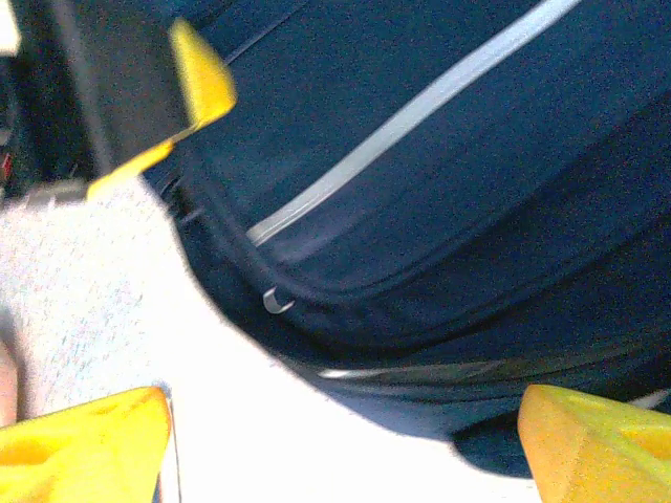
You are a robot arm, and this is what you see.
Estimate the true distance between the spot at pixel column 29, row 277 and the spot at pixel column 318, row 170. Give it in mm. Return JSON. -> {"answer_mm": 359}
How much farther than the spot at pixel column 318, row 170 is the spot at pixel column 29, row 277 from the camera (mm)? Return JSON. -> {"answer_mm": 201}
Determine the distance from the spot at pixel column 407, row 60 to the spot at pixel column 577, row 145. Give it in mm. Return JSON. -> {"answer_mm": 83}
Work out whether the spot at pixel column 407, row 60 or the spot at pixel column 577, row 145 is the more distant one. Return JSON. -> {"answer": "spot at pixel column 407, row 60"}
